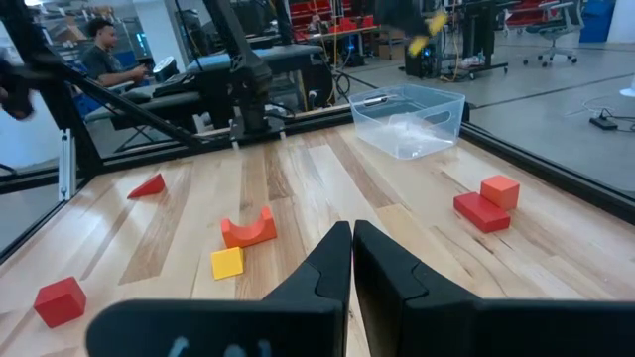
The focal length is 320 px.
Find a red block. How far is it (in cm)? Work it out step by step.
Location: (61, 300)
Edges: (52, 283), (68, 321)
Apparent span = √((68 - 52)² + (321 - 283)²) = 41 px
True span ≈ 4.1 cm
Distance = focal length · true span / apparent span = 320 · 4.1 / 41 = 32.0 cm
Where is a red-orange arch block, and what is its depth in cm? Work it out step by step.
Location: (241, 236)
Edges: (224, 236), (273, 221)
Apparent span = √((273 - 224)² + (236 - 221)²) = 51 px
True span ≈ 6.0 cm
Distance = focal length · true span / apparent span = 320 · 6.0 / 51 = 37.6 cm
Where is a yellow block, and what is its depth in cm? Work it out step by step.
Location: (228, 261)
Edges: (212, 266), (243, 259)
Apparent span = √((243 - 212)² + (266 - 259)²) = 32 px
True span ≈ 3.4 cm
Distance = focal length · true span / apparent span = 320 · 3.4 / 32 = 34.0 cm
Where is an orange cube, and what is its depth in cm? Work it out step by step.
Location: (499, 187)
Edges: (482, 181), (517, 199)
Apparent span = √((517 - 482)² + (199 - 181)²) = 39 px
True span ≈ 4.4 cm
Distance = focal length · true span / apparent span = 320 · 4.4 / 39 = 36.1 cm
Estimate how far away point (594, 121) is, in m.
2.926
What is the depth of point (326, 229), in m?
0.396
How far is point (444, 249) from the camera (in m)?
0.334
